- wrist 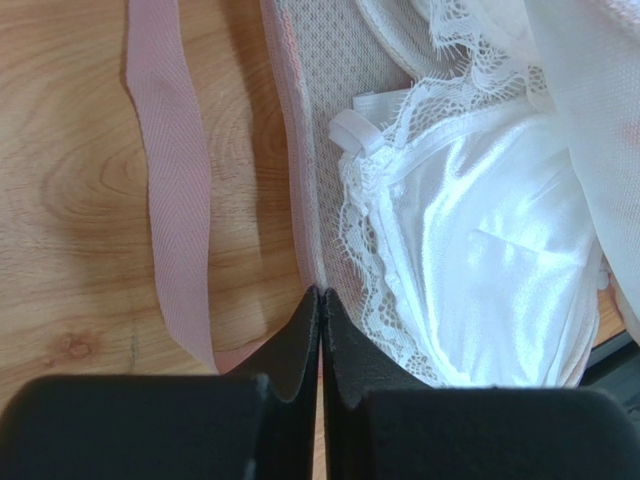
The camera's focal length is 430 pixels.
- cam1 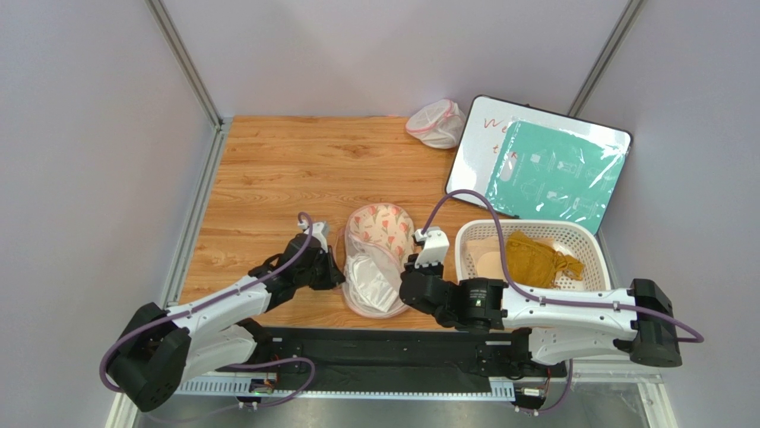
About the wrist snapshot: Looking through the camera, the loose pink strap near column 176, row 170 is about 139 mm away.
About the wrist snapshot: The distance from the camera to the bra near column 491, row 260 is 194 mm.
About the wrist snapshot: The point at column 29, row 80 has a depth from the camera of 117 mm.
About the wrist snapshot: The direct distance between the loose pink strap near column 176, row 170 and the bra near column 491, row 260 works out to 138 mm.
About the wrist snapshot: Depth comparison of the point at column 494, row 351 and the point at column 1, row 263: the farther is the point at column 494, row 351.
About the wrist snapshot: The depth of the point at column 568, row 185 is 202 mm.
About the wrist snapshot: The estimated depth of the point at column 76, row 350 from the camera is 137 mm.
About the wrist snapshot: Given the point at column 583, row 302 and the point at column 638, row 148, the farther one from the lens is the point at column 583, row 302.
